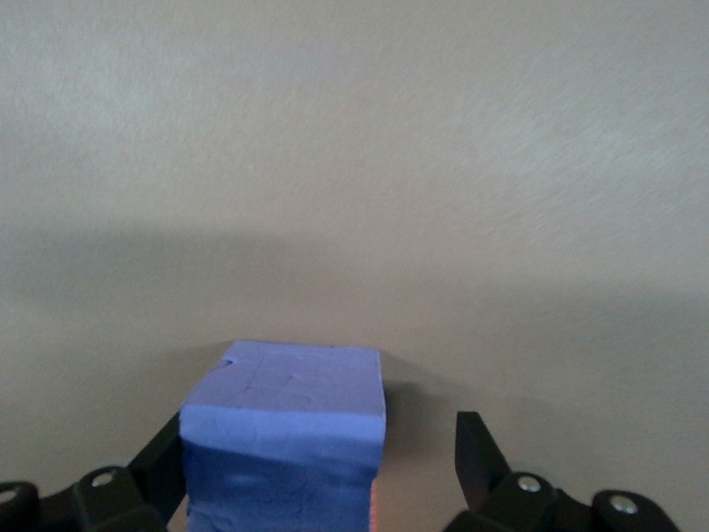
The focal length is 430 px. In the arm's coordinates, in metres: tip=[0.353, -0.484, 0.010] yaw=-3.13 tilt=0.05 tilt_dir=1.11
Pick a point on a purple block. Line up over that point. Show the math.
Purple block: pixel (286, 436)
Going straight down, the gripper lands at: (331, 433)
Gap right in the picture ≈ -0.009 m
Gap up in the picture ≈ 0.021 m
Picture right, in the arm's axes = (cos(yaw), sin(yaw)) = (cos(-3.13), sin(-3.13)) = (-1.000, -0.012)
Picture up, in the arm's axes = (-sin(yaw), cos(yaw)) = (0.012, -1.000)
Move = gap right × picture right + gap up × picture up = -0.009 × (-1.000, -0.012) + 0.021 × (0.012, -1.000) = (0.009, -0.021) m
New position = tip + move = (0.353, -0.484) + (0.009, -0.021) = (0.362, -0.505) m
Length of the move = √(0.009² + (-0.021)²) = 0.023 m
Lined up before moving (within 0.02 m)? 0.023 ≥ 0.02, so no
